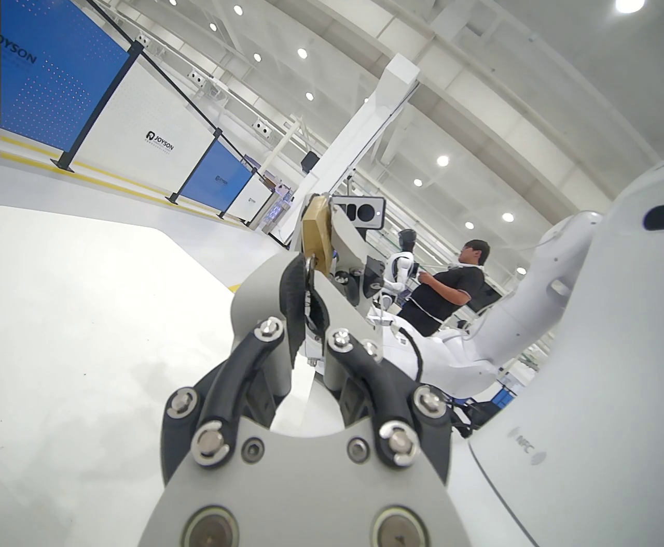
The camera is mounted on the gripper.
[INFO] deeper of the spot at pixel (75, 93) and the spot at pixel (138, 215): the spot at pixel (138, 215)
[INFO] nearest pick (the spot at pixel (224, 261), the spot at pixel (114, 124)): the spot at pixel (114, 124)
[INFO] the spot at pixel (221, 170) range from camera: 3.63 metres
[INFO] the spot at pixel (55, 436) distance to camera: 0.19 metres
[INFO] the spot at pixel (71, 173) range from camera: 1.84 metres
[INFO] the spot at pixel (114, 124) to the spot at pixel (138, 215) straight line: 0.78 metres
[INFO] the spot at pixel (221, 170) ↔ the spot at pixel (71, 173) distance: 2.02 metres
